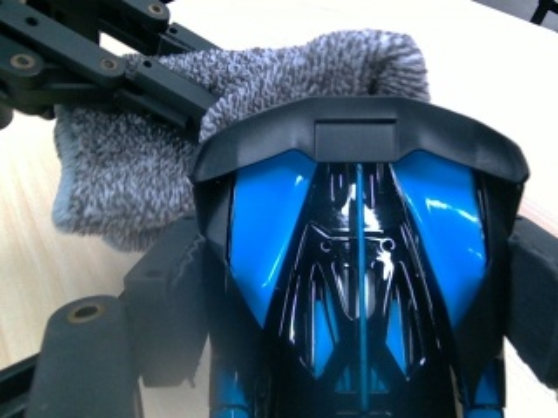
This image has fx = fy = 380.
Q: Range to the car seen at (354, 253) (mm)? Number only.
A: 75
Q: Camera-wise, the cloth seen at (232, 96) or the surface at (119, 267), which is closer?
A: cloth seen at (232, 96)
Q: Which is nearest the camera out of the surface at (122, 74) and the surface at (435, 58)?
A: surface at (122, 74)
Q: If I'm looking through this camera, how far away is the surface at (313, 87) (mm)? Number only.
A: 121
Q: Determine whether the surface at (119, 188) or the surface at (58, 354) is closer to the camera.
A: surface at (58, 354)
Q: I'd like the distance from the camera to the surface at (51, 234). Give it in mm. Number only.
A: 291
Q: How far is the cloth seen at (232, 96) located from the car seen at (354, 253) (mm)? Number only.
A: 75
